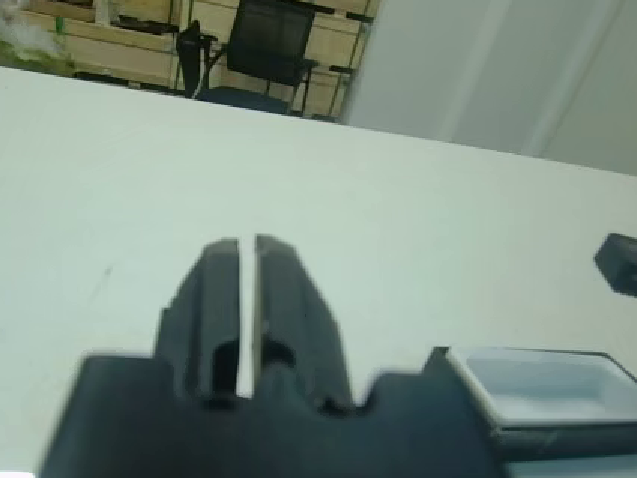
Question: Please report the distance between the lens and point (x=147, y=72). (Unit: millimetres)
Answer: 2599 millimetres

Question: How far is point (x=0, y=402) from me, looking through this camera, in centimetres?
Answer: 14.6 centimetres

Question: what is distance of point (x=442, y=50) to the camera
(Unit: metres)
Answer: 2.725 metres

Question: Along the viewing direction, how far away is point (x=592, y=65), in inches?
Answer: 106.3 inches

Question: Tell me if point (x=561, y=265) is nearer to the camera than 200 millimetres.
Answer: no

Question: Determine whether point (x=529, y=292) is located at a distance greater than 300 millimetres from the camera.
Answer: yes

